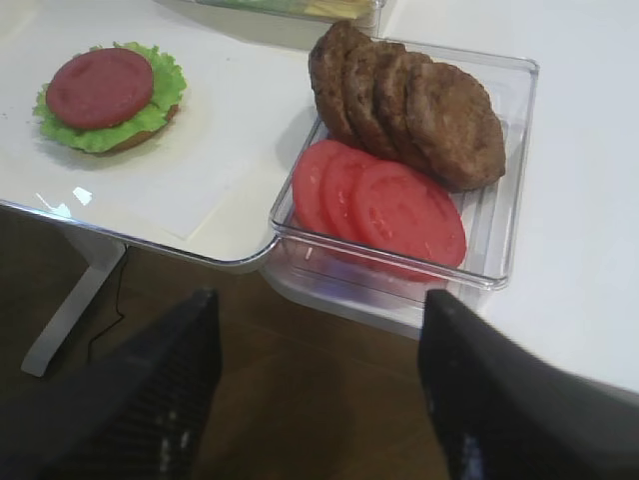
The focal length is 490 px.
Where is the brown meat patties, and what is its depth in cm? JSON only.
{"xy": [419, 110], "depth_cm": 30.1}
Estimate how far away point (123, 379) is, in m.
0.078
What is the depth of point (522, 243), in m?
0.313
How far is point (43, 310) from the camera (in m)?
1.170
